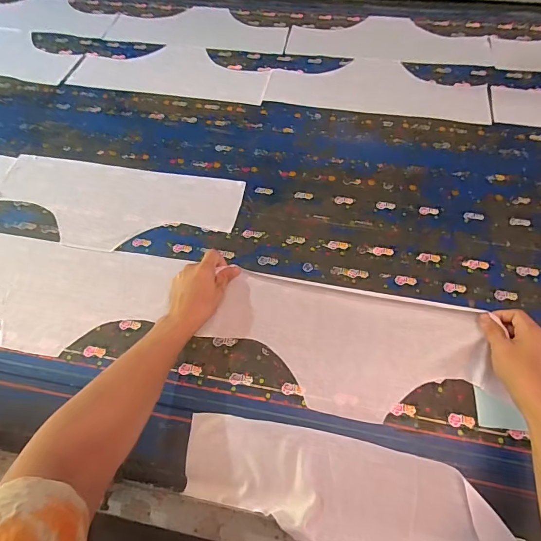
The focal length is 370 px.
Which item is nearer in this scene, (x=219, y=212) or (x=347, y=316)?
(x=347, y=316)

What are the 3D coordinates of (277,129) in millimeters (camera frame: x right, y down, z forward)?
(15, -304, 799)

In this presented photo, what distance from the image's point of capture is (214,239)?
25.95 inches

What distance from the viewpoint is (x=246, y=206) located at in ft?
2.274

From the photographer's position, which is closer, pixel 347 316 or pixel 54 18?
pixel 347 316

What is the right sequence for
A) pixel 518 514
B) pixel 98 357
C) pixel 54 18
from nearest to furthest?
pixel 518 514 → pixel 98 357 → pixel 54 18

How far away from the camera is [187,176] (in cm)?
73.8

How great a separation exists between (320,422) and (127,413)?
249 millimetres

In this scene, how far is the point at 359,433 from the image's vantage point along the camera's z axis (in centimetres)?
49.0

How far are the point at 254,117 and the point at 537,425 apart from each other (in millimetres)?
733

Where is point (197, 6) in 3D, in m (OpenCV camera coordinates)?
(-0.216, -0.783, 1.102)

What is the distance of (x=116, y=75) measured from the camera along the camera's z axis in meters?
0.940

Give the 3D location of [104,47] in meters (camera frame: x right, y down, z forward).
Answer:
(-0.452, -0.607, 1.011)

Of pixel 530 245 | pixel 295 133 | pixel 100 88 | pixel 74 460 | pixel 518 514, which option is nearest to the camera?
pixel 74 460

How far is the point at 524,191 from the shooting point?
0.679 meters

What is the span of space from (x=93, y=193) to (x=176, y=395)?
438 mm

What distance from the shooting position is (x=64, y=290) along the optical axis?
611 mm

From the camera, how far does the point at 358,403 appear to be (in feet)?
1.660

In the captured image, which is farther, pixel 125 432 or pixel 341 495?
pixel 341 495

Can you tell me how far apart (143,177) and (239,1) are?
75.3cm

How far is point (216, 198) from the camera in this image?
701 millimetres

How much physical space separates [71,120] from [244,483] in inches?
33.73

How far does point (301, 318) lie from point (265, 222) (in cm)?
20.2
